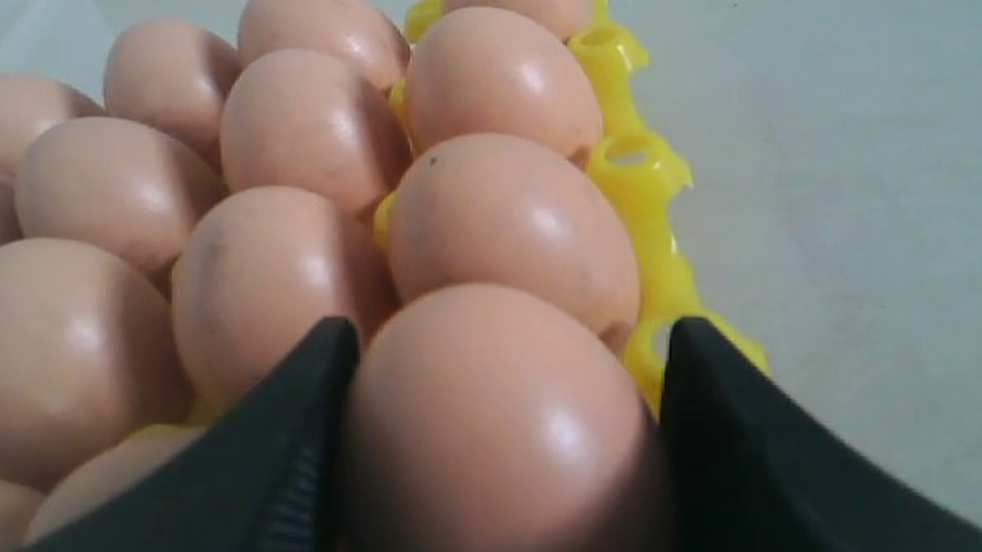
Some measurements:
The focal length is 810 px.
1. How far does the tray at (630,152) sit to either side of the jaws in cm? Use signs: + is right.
2.3
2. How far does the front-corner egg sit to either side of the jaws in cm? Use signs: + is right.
-0.1
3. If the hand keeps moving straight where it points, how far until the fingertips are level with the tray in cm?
4.7
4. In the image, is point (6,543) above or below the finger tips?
below
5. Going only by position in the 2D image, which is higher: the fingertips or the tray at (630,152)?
the tray at (630,152)
